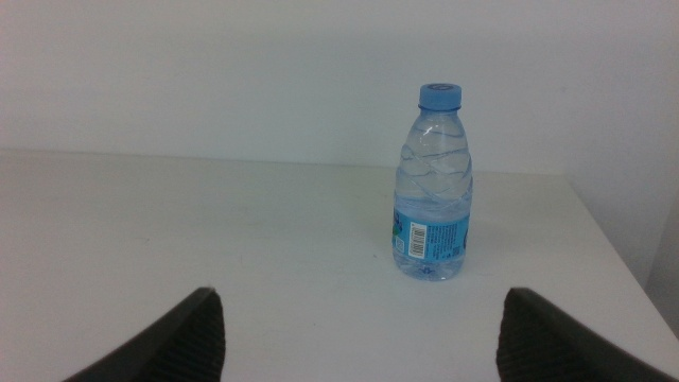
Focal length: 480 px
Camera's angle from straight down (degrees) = 65
